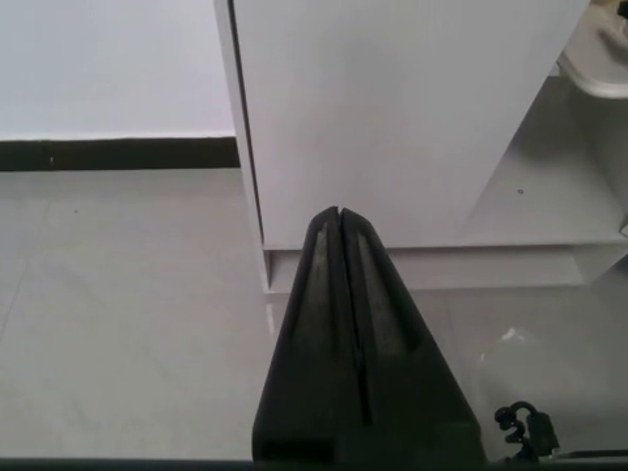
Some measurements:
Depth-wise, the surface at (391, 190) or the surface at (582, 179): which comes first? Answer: the surface at (391, 190)
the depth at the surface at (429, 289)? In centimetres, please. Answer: 58.0 centimeters
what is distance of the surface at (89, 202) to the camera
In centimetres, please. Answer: 62.6 centimeters
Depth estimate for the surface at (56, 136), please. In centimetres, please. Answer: 60.6 centimeters
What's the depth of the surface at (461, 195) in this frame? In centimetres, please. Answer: 40.7 centimeters
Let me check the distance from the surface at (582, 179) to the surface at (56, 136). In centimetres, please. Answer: 69.9 centimeters
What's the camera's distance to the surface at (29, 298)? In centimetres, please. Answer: 54.4 centimeters
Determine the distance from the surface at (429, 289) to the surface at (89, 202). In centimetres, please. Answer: 50.5 centimeters
